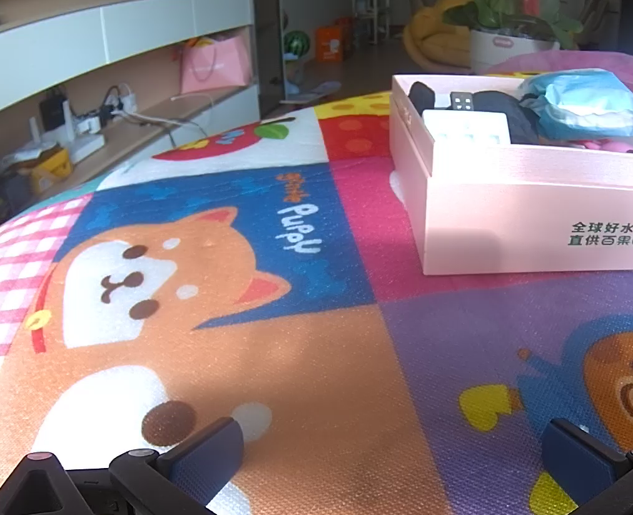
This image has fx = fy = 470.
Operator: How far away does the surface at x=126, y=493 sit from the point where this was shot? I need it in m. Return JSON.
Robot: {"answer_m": 0.079}
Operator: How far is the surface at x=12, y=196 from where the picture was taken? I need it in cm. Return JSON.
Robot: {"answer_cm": 106.9}
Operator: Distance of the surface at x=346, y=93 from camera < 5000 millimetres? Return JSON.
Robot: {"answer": true}
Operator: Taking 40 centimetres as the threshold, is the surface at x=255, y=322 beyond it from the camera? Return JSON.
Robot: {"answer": false}
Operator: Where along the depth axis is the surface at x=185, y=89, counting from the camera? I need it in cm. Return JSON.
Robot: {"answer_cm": 208.6}
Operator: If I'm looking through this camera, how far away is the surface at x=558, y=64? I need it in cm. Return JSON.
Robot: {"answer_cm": 69.2}
